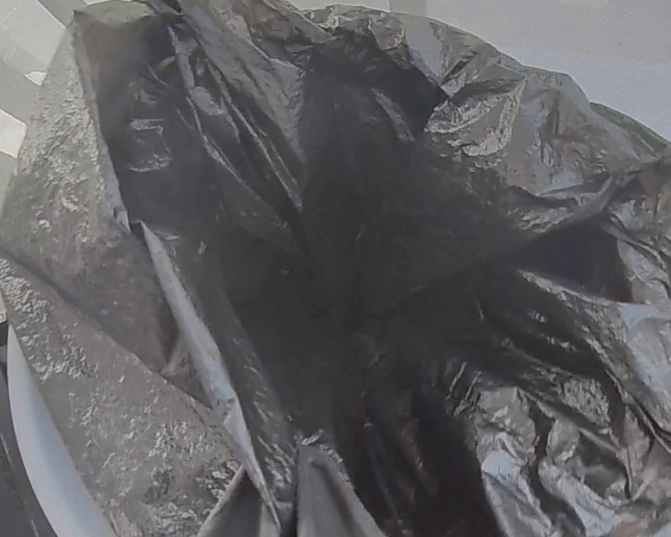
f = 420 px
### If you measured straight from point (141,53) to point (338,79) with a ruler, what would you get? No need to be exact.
About 7cm.

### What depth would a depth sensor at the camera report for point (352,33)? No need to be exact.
About 13cm.

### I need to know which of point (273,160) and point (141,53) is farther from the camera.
Point (273,160).

